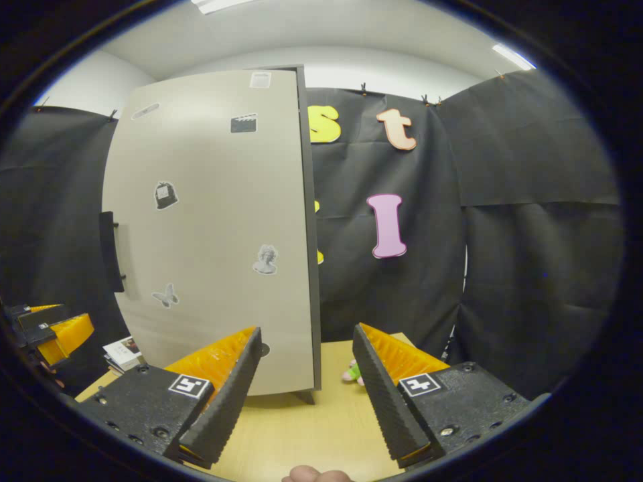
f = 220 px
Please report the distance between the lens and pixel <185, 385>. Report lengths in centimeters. Approx. 5.6 cm
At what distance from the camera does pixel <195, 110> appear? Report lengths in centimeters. Approx. 27.7 cm
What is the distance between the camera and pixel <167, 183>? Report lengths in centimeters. Approx. 28.6 cm
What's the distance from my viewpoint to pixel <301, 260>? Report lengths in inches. Approx. 13.8 in
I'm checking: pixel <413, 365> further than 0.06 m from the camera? Yes
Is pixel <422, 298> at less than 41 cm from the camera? No
